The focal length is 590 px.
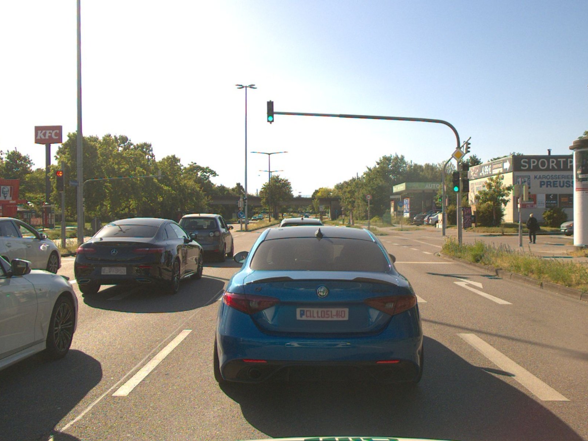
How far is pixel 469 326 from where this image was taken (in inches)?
333

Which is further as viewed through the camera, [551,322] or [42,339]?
[551,322]

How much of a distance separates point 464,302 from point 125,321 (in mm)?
6045

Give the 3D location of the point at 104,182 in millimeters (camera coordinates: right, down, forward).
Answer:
(-22573, -4294, 71677)

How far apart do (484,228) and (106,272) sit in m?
46.4

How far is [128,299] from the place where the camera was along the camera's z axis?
11140 millimetres

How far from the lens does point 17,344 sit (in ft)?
17.9

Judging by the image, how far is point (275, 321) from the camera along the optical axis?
15.3 feet

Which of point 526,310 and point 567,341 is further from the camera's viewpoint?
point 526,310

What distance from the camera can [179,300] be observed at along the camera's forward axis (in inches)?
435

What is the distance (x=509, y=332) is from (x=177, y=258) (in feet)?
22.0

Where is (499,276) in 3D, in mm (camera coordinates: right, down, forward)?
(5668, 1475, 16150)

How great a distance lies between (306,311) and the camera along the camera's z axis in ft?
15.5

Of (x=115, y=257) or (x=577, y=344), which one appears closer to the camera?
(x=577, y=344)

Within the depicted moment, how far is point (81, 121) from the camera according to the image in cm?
2585

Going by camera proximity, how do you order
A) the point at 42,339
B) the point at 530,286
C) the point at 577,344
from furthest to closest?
1. the point at 530,286
2. the point at 577,344
3. the point at 42,339

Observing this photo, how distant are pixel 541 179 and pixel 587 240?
115 feet

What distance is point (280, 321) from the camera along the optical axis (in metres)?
4.67

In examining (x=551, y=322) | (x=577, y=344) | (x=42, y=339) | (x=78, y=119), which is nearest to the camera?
(x=42, y=339)

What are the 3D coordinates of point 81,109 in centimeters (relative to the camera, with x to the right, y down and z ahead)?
(-912, -455, 2590)

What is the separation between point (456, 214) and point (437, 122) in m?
39.1

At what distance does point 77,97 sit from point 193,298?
17.6m

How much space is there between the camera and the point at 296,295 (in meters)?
4.68
